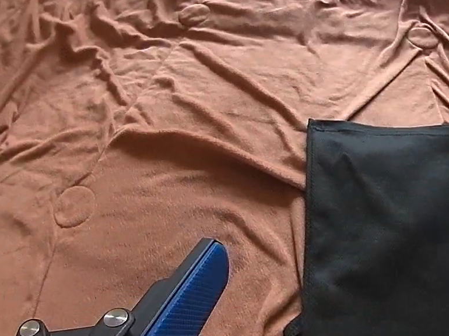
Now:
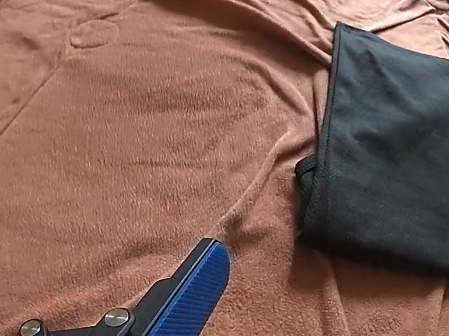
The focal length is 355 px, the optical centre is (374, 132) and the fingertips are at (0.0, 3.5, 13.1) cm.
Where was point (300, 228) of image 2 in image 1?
out of view
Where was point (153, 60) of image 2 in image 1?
[132, 233]
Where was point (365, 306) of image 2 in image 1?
out of view
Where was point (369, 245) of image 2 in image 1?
out of view
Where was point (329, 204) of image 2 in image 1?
out of view
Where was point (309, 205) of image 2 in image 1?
out of view
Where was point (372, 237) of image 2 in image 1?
out of view
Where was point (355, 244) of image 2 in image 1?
out of view
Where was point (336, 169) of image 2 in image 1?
[319, 334]
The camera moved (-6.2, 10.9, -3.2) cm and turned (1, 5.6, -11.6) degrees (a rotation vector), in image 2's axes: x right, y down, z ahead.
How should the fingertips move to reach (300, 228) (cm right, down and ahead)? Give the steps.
Match in image 1: out of view, so can't triangulate
Depth by eye ≈ 21.8 cm
Right of the camera ≈ -4.8 cm
Down from the camera ≈ 6.2 cm
From the fingertips = (right, down, depth) - fingertips = (-4.8, 6.2, 21.8) - (0.0, 3.5, 13.1) = (-4.8, 2.7, 8.7) cm
Would the fingertips close on that exact spot? no
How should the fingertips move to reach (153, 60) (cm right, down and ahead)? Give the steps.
Match in image 1: (132, 233)
Lens distortion: too large to triangulate
Depth by eye ≈ 26.1 cm
Right of the camera ≈ -19.3 cm
Down from the camera ≈ -6.2 cm
From the fingertips = (right, down, depth) - fingertips = (-19.3, -6.2, 26.1) - (0.0, 3.5, 13.1) = (-19.3, -9.7, 13.0) cm
Would the fingertips close on that exact spot? no
